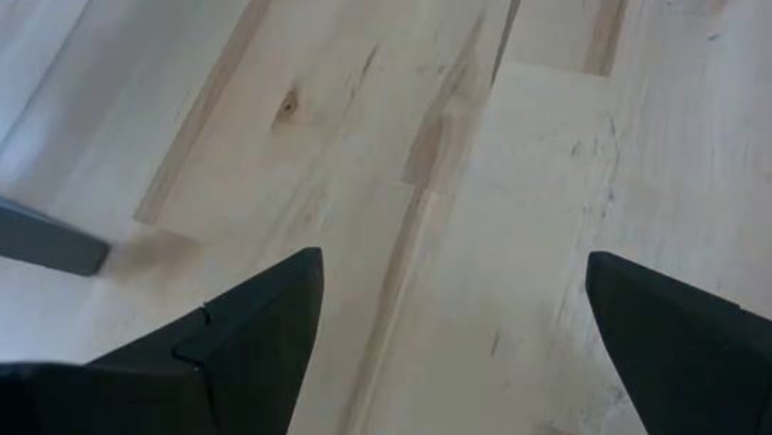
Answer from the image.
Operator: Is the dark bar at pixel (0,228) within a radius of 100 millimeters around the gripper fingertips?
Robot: No.
